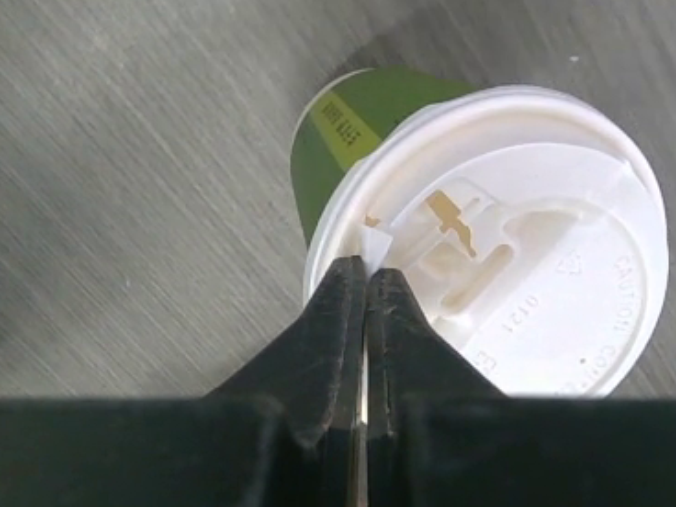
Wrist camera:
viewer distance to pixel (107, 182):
28.6 cm.
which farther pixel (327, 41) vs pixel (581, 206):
Pixel (327, 41).
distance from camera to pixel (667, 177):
29.6 cm.
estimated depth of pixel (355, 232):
14.4 cm.
